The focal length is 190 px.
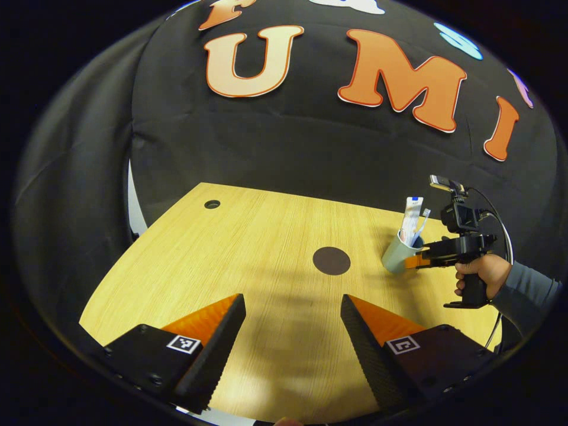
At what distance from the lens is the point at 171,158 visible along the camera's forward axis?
2.020 ft

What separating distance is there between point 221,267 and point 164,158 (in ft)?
1.801

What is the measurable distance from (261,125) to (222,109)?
145mm

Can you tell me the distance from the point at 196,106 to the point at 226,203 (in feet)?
1.300

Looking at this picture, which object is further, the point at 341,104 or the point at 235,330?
the point at 341,104

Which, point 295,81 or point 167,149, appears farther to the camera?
point 167,149

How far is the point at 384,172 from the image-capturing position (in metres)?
0.522

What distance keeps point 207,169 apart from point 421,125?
0.733 metres

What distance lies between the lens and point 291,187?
647 mm

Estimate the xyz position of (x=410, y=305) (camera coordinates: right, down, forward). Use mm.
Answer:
(285, 236, 310)

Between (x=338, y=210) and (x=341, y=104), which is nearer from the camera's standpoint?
(x=341, y=104)

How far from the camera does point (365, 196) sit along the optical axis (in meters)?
0.607

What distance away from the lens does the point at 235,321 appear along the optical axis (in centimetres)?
11.6

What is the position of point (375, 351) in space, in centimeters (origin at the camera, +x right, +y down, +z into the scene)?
(4.6, 8.1, 6.4)

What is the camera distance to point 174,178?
0.667 metres

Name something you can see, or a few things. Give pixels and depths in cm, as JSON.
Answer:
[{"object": "wooden desktop", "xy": [247, 248], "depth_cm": 45.0}, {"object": "cup", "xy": [399, 255], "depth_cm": 36.5}, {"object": "coaster", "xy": [331, 261], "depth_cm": 43.2}]

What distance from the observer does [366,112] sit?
40.6 centimetres

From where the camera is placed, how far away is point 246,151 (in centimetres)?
58.5
